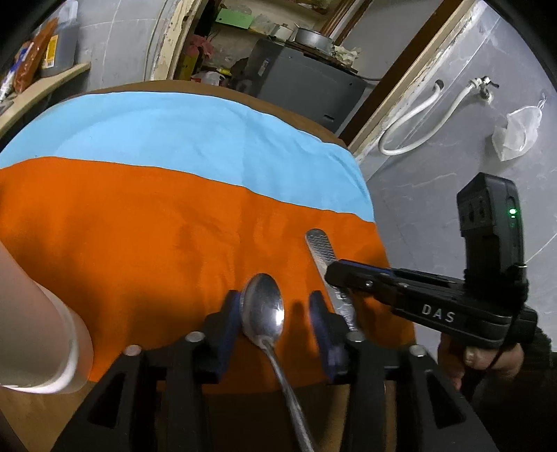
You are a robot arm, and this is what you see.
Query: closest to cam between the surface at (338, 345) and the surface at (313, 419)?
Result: surface at (338, 345)
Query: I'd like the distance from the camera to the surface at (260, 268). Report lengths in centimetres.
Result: 14.6
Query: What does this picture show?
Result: It shows a gripper's black fingers over a table with an orange and blue covering, near a metal spoon, while a hand holds a black device close to another utensil.
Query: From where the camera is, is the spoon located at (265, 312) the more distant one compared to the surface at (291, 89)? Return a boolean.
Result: False
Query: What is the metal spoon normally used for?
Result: It is normally used for eating, stirring or scooping food.
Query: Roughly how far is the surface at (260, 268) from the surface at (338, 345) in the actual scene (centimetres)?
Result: 8.5
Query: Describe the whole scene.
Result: A round table is covered with orange and light blue material, and a metal spoon and another utensil with a patterned handle lie on it. Black gripper fingers reach in from the bottom, while a hand on the right holds a black device near the utensil. A white rounded object stands at the left edge, and a grey wall with a white hose and a cluttered area are in the background.
